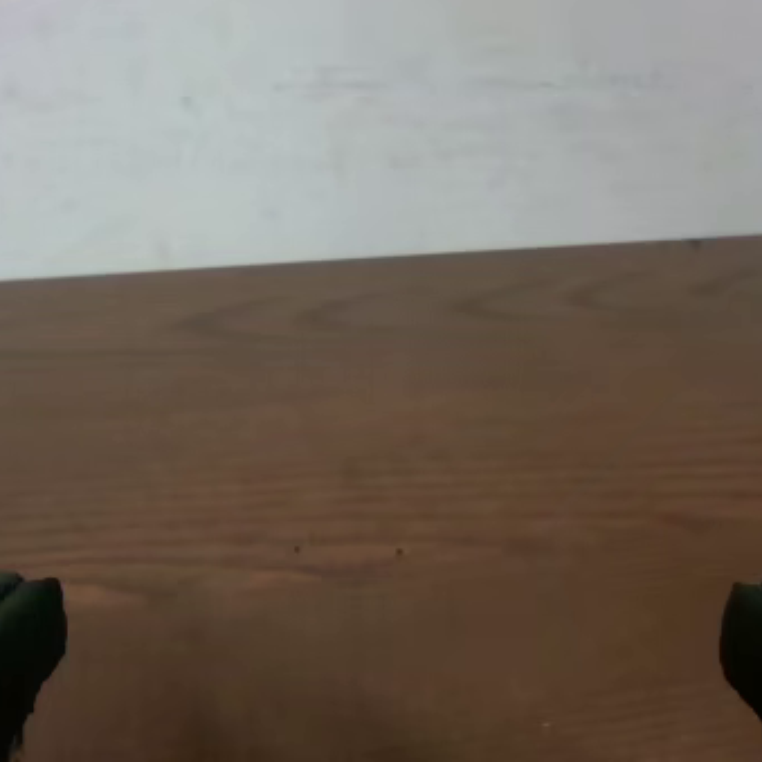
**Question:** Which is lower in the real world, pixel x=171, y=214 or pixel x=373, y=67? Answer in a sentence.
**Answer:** It's pixel x=171, y=214.

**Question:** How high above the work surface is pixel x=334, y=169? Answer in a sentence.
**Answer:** It's 7.7 cm up.

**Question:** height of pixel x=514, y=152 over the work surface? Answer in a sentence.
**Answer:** It's 8.6 cm up.

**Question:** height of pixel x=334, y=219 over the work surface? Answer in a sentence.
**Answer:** Its height is 3.6 cm.

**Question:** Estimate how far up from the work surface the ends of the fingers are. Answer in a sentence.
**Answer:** The tips are 17.1 cm up.

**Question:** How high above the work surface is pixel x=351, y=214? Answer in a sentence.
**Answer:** It's 4.0 cm up.

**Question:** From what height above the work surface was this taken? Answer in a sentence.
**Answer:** It's 24.9 cm up.

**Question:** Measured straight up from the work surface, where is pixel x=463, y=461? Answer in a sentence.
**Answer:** Its height is 0.0 cm.

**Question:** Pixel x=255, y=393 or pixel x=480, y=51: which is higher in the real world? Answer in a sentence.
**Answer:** It's pixel x=480, y=51.

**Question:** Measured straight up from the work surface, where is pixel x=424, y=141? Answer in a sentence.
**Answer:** Its height is 9.7 cm.

